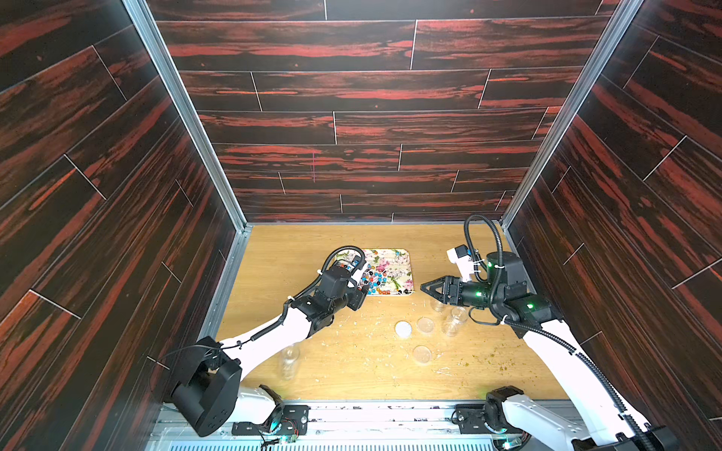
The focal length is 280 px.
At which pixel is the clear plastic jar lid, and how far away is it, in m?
(425, 325), 0.926 m
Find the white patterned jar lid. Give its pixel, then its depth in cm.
(403, 330), 90.7 cm
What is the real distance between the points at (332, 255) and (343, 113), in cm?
49.7
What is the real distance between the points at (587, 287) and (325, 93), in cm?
95.9
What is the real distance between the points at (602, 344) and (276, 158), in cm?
115.8
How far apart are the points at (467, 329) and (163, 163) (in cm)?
105.1
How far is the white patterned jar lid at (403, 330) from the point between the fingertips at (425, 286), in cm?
25.0
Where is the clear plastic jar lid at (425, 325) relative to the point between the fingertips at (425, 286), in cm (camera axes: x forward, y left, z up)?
20.3, -4.8, -15.7
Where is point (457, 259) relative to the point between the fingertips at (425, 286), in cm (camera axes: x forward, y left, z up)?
-5.8, -6.3, 7.4
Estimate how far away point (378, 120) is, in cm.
87.9
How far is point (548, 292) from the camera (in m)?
0.981
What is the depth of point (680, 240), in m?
0.571
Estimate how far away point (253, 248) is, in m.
1.144
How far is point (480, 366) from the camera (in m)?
0.845
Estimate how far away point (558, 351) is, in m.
0.458
